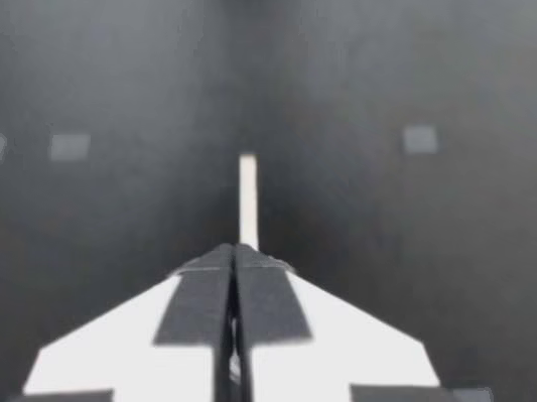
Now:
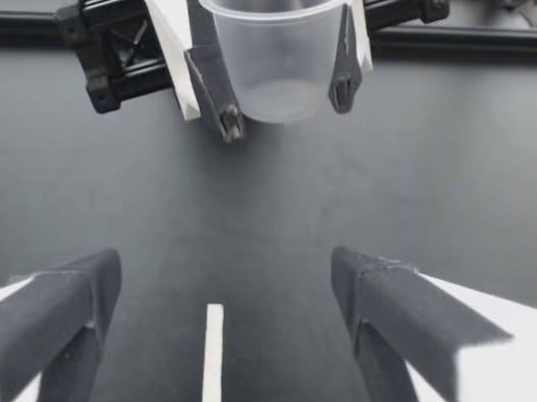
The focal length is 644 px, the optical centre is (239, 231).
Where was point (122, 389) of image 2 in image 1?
[168, 238]
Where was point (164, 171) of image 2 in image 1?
[188, 7]
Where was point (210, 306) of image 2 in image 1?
[242, 160]
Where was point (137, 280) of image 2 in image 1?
[172, 131]
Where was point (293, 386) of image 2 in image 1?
[323, 230]
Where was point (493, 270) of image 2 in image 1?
[520, 105]
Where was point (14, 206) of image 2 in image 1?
[43, 55]
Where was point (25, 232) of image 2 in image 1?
[58, 84]
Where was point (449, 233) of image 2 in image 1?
[479, 65]
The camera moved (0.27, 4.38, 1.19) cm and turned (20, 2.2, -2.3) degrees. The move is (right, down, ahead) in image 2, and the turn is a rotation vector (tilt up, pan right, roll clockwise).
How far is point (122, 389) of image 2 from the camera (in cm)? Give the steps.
Same point in image 1: (168, 238)
Lens distortion: small
Without the rotation = (168, 238) rotated by (-20, -2.2, 2.3) degrees = (132, 470)
Parallax in y = 470 − 389 = 81 px
Pixels from centre = 470 − 231 = 239 px
Depth = (focal length × move down − pixels from centre × move ahead) ÷ parallax = (644 × 4.38 − 239 × 1.19) ÷ 81 = (2820.72 − 284.41) ÷ 81 = 2536.31 ÷ 81 = 31.3 cm
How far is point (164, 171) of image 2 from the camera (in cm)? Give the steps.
Same point in image 1: (188, 7)
Lens distortion: small
Without the rotation = (188, 7) rotated by (-20, -2.2, 2.3) degrees = (171, 238)
Parallax in y = 238 − 171 = 67 px
Pixels from centre = 238 − 231 = 7 px
Depth = (focal length × move down − pixels from centre × move ahead) ÷ parallax = (644 × 4.38 − 7 × 1.19) ÷ 67 = (2820.72 − 8.33) ÷ 67 = 2812.39 ÷ 67 = 42.0 cm
